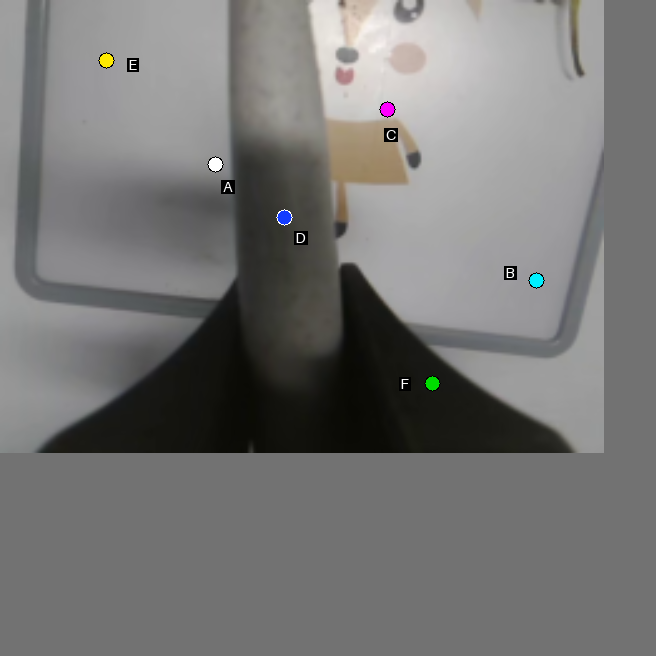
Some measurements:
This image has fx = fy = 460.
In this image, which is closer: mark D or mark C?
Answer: mark D
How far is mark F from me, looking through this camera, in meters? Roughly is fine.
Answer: 0.07
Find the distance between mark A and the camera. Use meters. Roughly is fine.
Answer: 0.17
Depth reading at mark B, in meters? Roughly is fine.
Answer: 0.19
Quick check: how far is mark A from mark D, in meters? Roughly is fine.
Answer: 0.10
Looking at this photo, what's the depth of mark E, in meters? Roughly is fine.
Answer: 0.17
